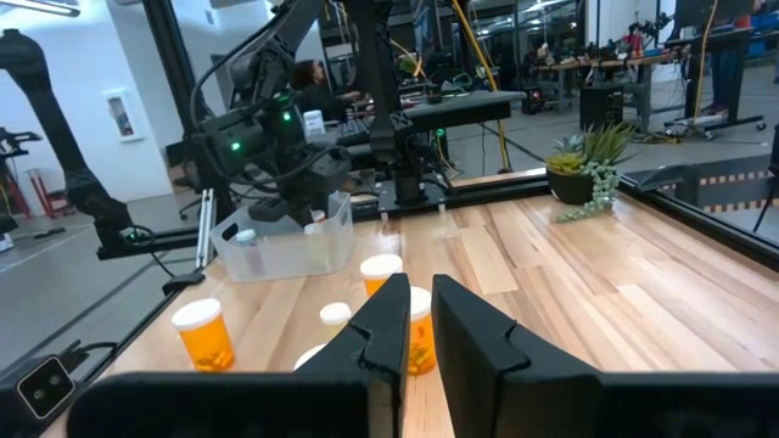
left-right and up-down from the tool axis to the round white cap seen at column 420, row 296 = right: 1.8 centimeters and down: 13.0 centimeters
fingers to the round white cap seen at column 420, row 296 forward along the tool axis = 20.9 centimeters
